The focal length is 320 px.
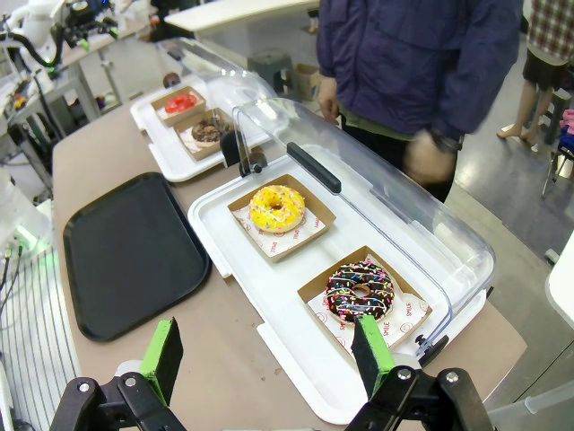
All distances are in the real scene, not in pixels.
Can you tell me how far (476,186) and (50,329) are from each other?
2103mm

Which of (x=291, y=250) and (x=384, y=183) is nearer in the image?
(x=384, y=183)

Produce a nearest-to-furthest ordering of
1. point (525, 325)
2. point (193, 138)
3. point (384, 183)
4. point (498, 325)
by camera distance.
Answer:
point (384, 183)
point (498, 325)
point (193, 138)
point (525, 325)

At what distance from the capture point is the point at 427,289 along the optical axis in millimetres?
443

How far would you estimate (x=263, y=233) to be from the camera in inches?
21.15

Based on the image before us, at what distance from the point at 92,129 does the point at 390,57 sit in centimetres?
89.3

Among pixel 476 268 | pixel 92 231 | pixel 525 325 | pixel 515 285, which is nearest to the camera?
pixel 476 268

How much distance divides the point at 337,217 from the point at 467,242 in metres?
0.262

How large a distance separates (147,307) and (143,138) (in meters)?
0.504

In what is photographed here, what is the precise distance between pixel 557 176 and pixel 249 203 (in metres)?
2.234

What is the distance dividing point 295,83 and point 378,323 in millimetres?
2282

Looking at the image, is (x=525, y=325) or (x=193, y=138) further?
(x=525, y=325)

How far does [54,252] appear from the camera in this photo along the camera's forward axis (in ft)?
2.513

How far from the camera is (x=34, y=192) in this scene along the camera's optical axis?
1.655 meters

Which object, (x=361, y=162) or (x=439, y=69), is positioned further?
(x=439, y=69)

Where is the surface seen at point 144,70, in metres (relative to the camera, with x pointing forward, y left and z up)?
(2.933, 1.500, 1.592)

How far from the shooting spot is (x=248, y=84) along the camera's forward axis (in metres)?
0.587

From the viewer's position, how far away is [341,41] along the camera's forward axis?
63.2 centimetres

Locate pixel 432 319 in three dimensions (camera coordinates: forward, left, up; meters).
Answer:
(0.403, -0.200, -0.134)

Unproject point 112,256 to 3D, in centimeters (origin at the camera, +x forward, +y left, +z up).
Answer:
(55.4, 33.2, -6.5)

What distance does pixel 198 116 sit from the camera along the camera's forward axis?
78.6cm

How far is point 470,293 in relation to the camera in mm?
282

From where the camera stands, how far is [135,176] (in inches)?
26.76
